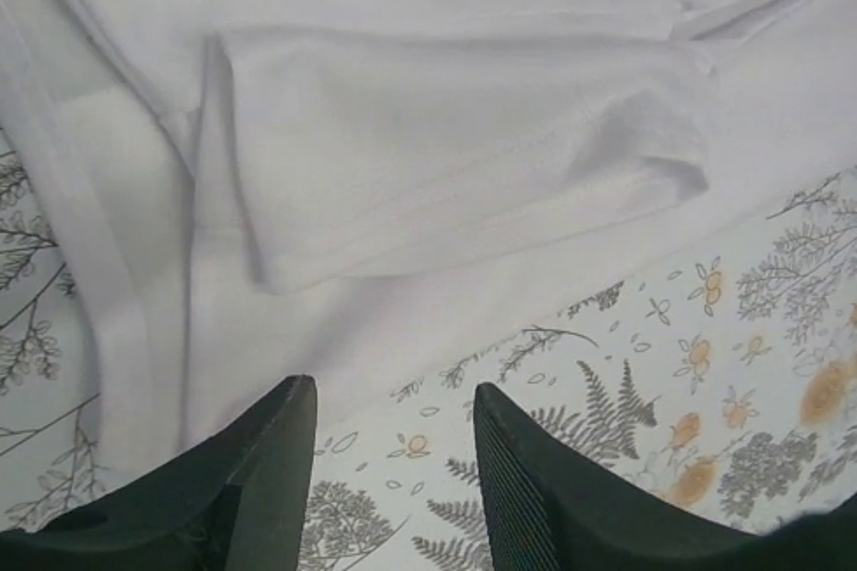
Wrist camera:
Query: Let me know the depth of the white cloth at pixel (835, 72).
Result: roughly 12.2in
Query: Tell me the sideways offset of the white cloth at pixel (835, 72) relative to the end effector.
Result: 7.9in right
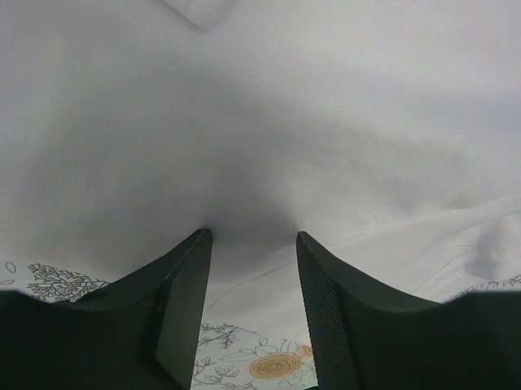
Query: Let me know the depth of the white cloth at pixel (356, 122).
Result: roughly 4.9in
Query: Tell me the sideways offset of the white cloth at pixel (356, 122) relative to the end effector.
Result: 1.6in right
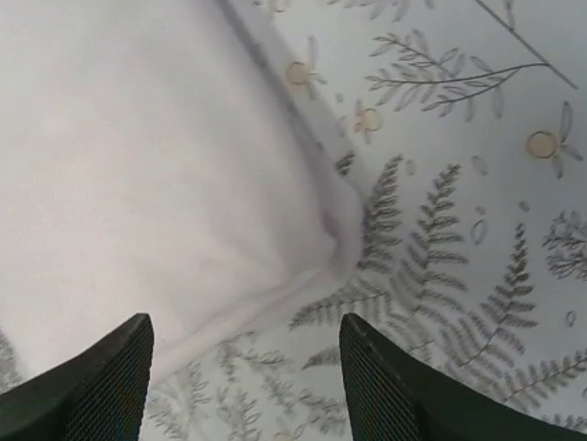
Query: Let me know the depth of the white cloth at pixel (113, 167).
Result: roughly 9.0in
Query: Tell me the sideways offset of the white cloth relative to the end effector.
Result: 2.2in left
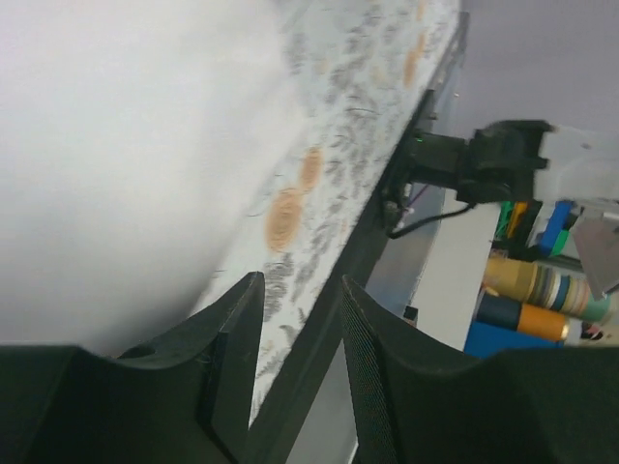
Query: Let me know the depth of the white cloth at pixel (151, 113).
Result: roughly 5.3in
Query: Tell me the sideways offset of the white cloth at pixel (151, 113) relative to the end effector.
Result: 2.1in left
